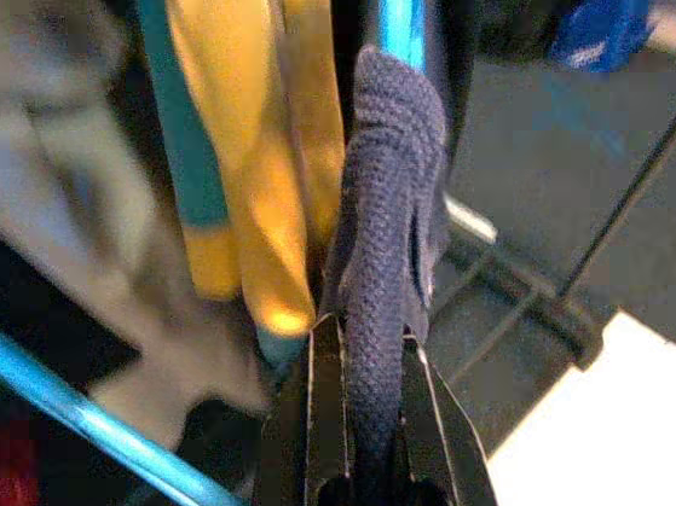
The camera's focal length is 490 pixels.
Q: Find the depth of the navy knitted cloth shirt @ (386, 217). In mm, please. Return JSON.
A: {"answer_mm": 79}
Q: Is the distance from the camera to the spot at (637, 313) greater than the distance to the spot at (397, 104)? Return JSON.
A: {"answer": true}
Q: Is the spot at (635, 281) more remote from the camera than the spot at (387, 118)? Return JSON.
A: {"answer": true}
